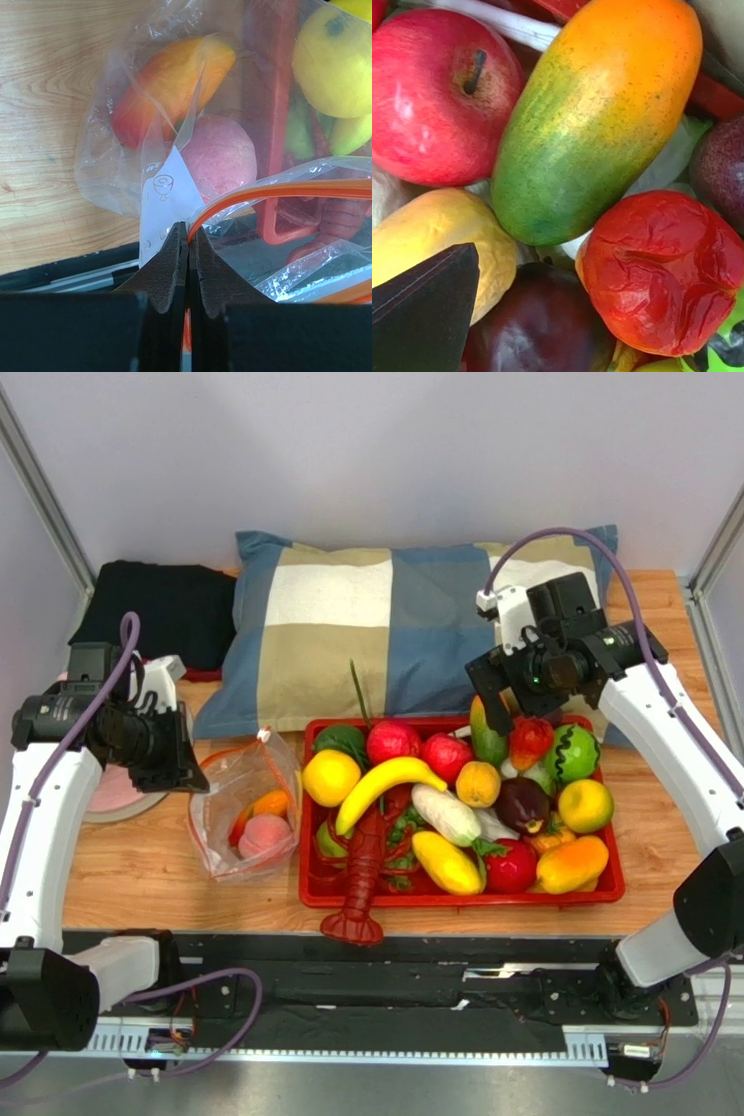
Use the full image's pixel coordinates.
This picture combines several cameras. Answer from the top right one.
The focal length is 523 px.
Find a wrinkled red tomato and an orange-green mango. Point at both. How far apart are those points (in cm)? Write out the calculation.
Wrinkled red tomato: at (662, 268), depth ~ 18.1 cm
Orange-green mango: at (602, 111), depth ~ 17.8 cm
Difference in the image plane ~ 5.8 cm
Depth difference = 18.1 - 17.8 = 0.3 cm
Distance = sqrt(difference in the image plane**2 + depth difference**2) = sqrt(5.8**2 + 0.3**2) = 5.8 cm
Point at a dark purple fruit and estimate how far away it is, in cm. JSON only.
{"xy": [535, 347], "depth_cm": 23.8}
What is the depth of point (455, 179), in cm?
22.5
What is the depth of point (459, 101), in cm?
21.3
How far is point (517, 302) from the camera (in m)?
0.246
